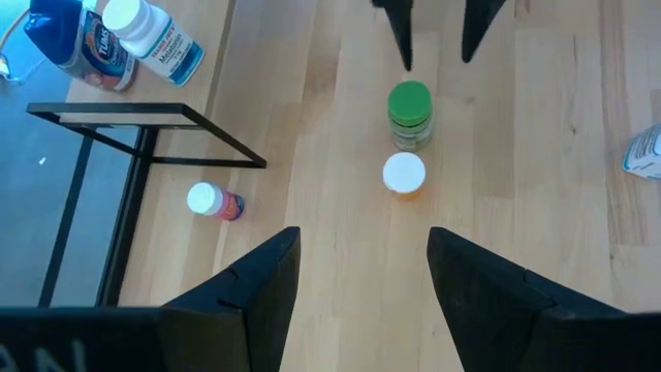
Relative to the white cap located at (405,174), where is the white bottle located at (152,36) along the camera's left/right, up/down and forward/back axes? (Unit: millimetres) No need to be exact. Left by 241 mm, then up by 120 mm, then back by 68 mm.
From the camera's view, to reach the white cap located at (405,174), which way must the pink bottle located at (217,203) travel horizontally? Right.
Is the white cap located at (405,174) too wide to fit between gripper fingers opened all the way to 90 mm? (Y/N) N.
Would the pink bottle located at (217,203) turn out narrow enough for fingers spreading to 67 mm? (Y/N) Y.
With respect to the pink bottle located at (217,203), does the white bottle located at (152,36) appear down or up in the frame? Up.
